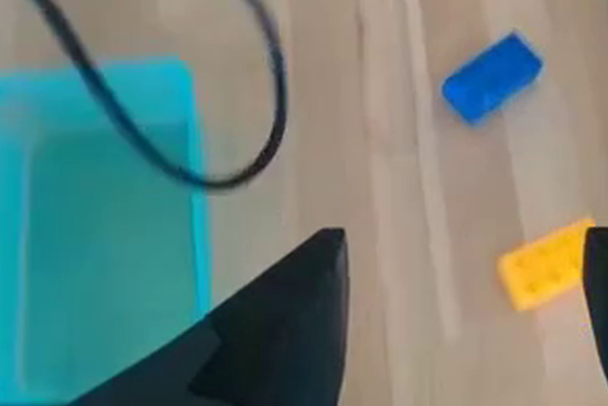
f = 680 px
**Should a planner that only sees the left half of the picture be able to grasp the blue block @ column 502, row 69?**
no

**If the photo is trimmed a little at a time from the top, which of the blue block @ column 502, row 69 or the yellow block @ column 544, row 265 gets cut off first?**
the blue block

